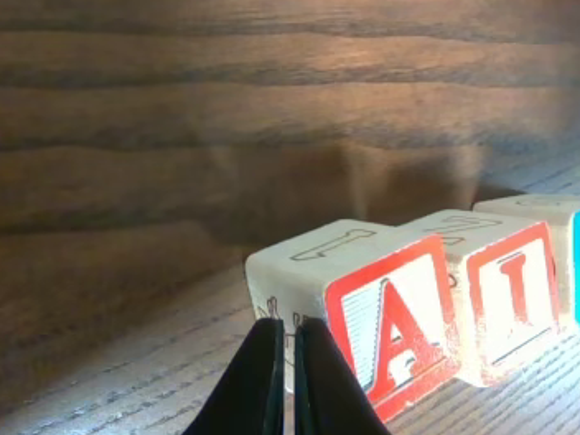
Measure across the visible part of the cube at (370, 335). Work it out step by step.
True size: about 4.0 cm
Edges: (328, 224), (399, 410)
Apparent size = sqrt((399 - 328)^2 + (410 - 224)^2) = 199 px
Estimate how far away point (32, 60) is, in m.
0.095
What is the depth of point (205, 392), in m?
0.112
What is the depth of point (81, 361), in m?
0.099
